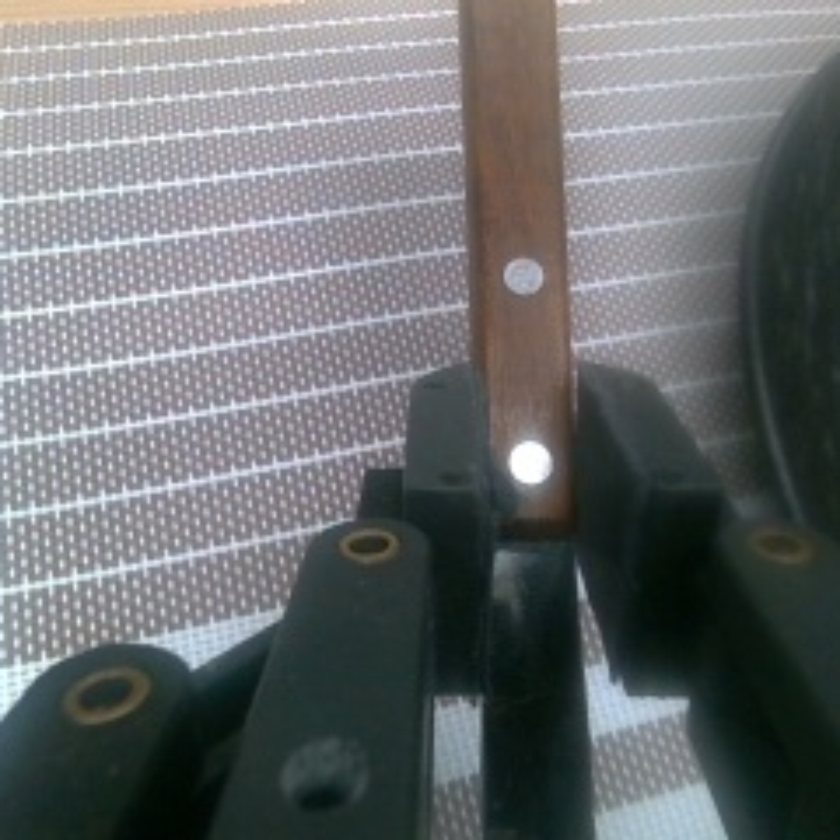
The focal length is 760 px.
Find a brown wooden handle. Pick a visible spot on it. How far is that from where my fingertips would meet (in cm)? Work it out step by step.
Where the fingertips would meet: pixel (520, 463), depth ≈ 11.2 cm
Brown wooden handle: pixel (509, 43), depth ≈ 10.8 cm
Forward = object depth - fingertip depth = 10.8 - 11.2 = -0.4 cm
Right of the fingertips ≈ -0.2 cm
Down from the fingertips ≈ -6.0 cm
Distance = √(forward² + right² + down²) = √((-0.4)² + (-0.2)² + (-6.0)²) = 6.0 cm
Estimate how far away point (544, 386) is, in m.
0.10
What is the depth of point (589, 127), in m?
0.17
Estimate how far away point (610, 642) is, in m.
0.08
